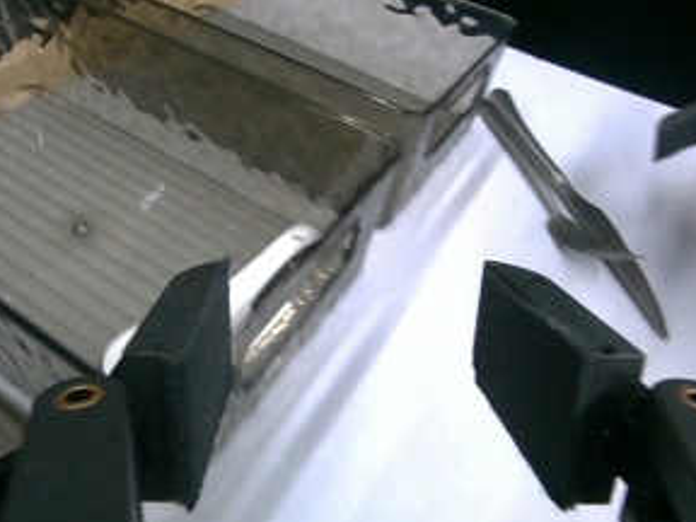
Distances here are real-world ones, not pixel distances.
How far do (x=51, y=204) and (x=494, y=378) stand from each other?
25.6 centimetres

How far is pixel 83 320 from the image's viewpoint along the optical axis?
226 mm

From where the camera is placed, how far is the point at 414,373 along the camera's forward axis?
24.2 cm

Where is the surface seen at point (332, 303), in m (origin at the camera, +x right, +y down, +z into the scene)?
(-0.008, 0.020, 0.251)

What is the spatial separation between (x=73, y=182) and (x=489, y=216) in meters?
0.243

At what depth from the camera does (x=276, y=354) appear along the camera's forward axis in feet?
0.683

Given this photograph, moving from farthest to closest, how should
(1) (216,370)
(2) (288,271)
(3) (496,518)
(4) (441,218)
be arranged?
1. (4) (441,218)
2. (3) (496,518)
3. (2) (288,271)
4. (1) (216,370)

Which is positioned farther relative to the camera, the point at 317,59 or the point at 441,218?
the point at 317,59

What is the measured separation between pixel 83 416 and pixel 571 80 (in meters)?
0.490

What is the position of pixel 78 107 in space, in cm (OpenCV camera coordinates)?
(-17.4, -9.9, 32.5)

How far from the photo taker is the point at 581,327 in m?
0.078

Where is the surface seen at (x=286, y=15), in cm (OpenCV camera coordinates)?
(-5.0, -19.7, 41.8)

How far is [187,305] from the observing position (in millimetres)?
83

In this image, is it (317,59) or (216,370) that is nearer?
(216,370)

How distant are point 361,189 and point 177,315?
13.5 cm

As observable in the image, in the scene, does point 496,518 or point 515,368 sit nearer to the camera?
point 515,368

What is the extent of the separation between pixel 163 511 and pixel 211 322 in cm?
13.6

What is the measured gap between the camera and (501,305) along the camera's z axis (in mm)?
91

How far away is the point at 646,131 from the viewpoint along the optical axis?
427 millimetres

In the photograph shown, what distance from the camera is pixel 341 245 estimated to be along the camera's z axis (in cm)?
22.8

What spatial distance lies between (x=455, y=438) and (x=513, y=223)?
5.91 inches

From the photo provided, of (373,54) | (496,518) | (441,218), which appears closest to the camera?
(496,518)

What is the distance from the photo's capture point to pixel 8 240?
0.806 ft
